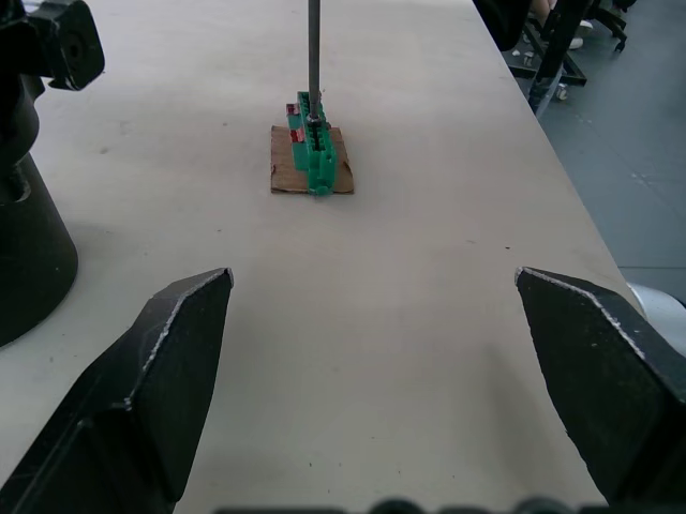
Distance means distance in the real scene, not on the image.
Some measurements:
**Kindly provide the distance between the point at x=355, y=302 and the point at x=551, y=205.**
Approximately 0.084 meters.

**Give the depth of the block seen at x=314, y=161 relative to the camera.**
Approximately 0.130 meters.

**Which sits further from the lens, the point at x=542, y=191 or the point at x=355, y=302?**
The point at x=542, y=191.

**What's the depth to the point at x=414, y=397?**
Approximately 0.094 meters.

